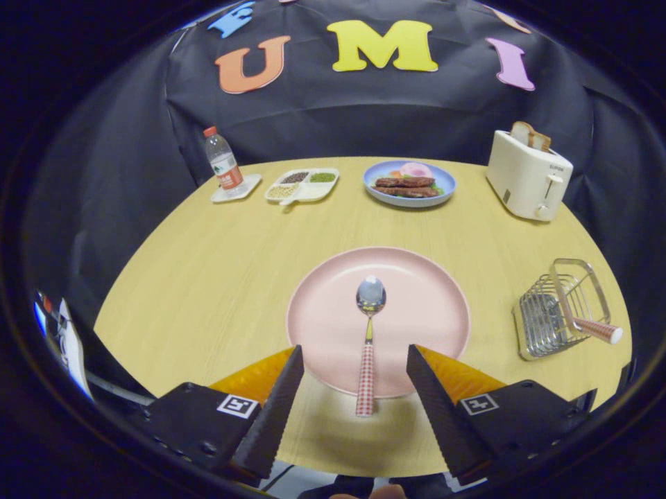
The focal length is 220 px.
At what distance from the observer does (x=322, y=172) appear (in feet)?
1.821

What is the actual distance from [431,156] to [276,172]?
1.748 feet

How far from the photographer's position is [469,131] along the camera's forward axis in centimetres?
55.5

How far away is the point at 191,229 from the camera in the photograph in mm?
466

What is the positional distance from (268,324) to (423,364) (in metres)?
0.207

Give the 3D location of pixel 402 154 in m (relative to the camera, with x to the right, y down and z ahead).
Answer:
(0.233, -0.388, 0.692)

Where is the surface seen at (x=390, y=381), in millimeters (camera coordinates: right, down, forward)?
(53, 150, 178)

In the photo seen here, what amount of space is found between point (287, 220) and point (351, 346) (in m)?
0.301

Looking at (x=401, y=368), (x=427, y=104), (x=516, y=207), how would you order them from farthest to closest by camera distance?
1. (x=427, y=104)
2. (x=516, y=207)
3. (x=401, y=368)

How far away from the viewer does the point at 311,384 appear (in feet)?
0.633

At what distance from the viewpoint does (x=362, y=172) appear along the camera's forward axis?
1.837 feet

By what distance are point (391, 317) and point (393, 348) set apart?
0.145 feet

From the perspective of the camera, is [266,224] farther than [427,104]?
No

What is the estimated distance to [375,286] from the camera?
26.2cm

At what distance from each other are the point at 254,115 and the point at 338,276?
795 mm

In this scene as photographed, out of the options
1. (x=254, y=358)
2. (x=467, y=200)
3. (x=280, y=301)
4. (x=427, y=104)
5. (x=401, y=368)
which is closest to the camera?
(x=401, y=368)

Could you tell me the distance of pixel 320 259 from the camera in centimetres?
33.4

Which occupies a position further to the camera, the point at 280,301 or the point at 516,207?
the point at 516,207

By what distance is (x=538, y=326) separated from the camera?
158mm

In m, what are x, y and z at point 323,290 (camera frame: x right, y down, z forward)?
(-0.012, 0.060, 0.279)

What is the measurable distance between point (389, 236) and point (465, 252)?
0.416 ft

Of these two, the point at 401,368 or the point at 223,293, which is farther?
the point at 223,293

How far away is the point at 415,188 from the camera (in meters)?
0.401
